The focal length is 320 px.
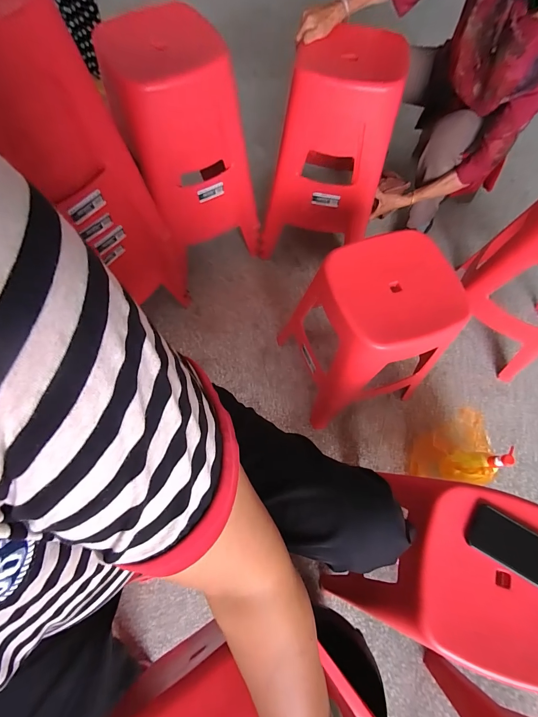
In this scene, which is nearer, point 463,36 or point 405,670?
point 405,670

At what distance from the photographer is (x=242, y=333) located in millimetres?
1214

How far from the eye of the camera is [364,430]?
3.577 ft

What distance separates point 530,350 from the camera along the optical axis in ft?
3.418

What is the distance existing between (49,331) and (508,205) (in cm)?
206.1

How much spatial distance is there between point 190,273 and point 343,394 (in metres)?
0.801

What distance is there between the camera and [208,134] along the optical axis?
3.037ft

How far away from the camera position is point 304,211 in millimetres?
1144

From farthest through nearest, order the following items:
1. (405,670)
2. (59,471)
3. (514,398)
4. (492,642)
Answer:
1. (514,398)
2. (405,670)
3. (492,642)
4. (59,471)

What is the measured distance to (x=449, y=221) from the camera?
5.031ft

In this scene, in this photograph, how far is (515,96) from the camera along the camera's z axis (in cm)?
93.6

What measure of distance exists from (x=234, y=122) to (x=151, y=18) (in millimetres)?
271

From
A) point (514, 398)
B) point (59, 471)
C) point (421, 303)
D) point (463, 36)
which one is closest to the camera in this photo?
point (59, 471)

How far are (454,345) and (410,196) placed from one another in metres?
0.535

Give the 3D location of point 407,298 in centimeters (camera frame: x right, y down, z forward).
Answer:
(30.8, -12.2, 74.7)

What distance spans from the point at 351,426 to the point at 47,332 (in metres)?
1.106

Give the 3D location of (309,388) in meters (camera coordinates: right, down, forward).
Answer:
(0.137, 0.120, 1.120)

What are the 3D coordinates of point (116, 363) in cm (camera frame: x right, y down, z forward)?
(-5.5, 0.3, 11.2)

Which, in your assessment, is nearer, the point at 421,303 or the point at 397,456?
the point at 421,303

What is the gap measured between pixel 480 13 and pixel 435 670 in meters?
1.684

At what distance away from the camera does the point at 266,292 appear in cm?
126.9

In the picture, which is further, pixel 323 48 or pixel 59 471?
pixel 323 48

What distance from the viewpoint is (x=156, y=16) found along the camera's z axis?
0.865 m
